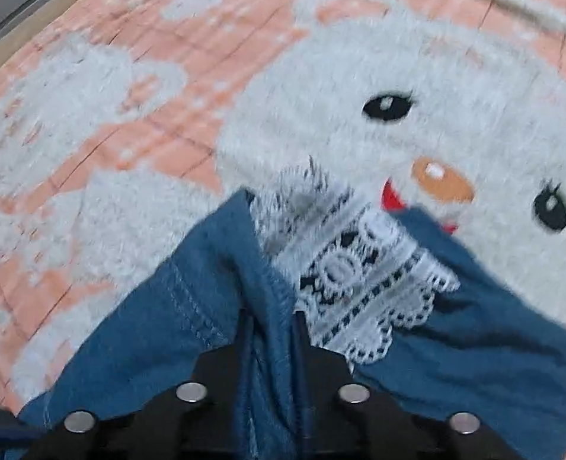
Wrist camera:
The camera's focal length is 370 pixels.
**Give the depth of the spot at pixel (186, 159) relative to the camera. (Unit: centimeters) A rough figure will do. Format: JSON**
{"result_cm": 21}

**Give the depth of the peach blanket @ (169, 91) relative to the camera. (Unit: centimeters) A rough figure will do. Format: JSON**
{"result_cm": 24}

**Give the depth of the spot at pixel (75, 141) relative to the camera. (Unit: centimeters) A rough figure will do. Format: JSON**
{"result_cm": 23}

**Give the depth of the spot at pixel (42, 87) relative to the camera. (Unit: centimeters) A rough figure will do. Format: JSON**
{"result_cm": 28}

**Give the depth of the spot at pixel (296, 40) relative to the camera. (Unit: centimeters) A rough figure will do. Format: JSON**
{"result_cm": 24}

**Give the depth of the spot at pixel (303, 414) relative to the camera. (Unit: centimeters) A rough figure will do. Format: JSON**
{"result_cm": 7}

